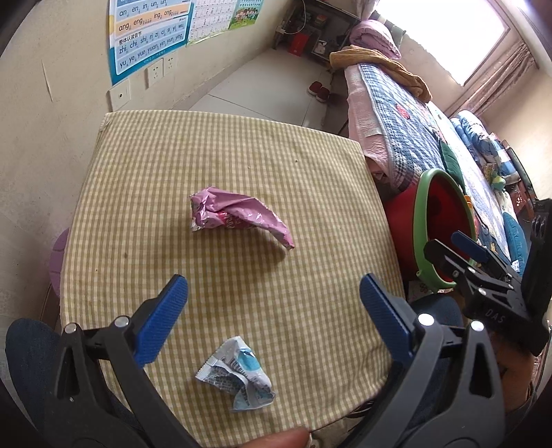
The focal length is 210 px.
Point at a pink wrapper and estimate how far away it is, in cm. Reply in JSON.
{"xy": [215, 207], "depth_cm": 25.7}
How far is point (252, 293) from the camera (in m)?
0.249
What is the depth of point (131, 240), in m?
0.224
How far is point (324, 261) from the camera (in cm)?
30.3
